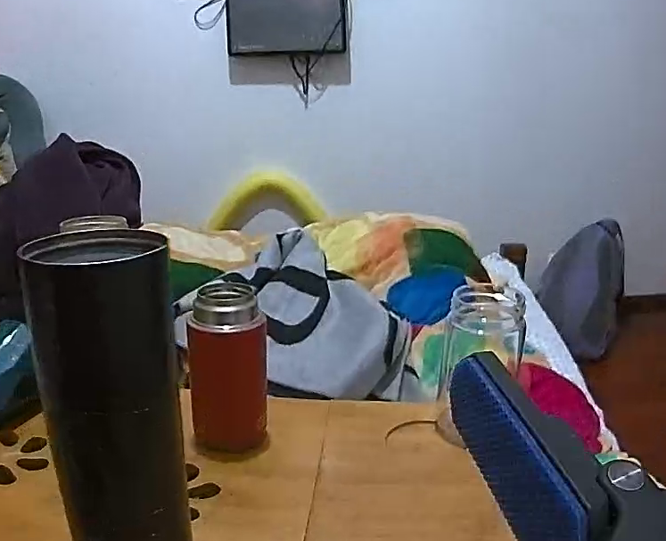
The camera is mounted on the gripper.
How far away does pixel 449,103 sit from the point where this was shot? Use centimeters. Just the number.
180.3
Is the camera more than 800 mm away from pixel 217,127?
Yes
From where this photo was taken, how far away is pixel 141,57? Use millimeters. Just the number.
1772
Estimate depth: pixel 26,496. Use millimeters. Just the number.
328
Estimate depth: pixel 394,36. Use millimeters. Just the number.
1733
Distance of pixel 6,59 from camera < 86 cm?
No
